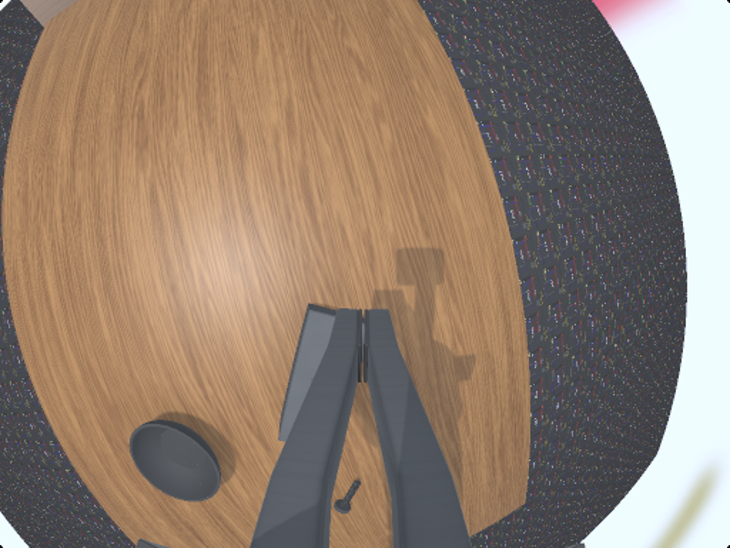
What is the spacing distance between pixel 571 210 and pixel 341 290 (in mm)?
1609

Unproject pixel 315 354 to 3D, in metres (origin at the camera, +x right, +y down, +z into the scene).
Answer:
(-0.036, 0.059, 0.200)

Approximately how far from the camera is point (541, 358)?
1.236 metres

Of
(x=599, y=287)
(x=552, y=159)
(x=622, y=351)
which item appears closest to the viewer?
(x=552, y=159)

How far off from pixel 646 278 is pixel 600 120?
137.1 cm

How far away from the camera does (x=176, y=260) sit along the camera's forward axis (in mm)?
209

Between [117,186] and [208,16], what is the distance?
226 mm

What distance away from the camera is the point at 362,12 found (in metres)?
0.238

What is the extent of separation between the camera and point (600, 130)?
1.389m

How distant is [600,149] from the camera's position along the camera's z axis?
4.513ft

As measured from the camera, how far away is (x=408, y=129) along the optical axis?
0.830ft

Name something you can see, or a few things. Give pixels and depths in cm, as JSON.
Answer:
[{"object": "bolt", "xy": [344, 503], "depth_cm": 23.5}, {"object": "bowl", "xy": [176, 460], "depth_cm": 20.3}]

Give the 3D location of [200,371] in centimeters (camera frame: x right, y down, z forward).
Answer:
(-14.9, 8.8, 21.5)

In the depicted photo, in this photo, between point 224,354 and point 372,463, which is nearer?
point 224,354

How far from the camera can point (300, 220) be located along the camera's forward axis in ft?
0.765

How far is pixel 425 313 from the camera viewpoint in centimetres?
26.1

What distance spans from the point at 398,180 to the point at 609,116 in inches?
102.65

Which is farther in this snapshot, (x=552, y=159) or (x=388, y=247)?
(x=552, y=159)
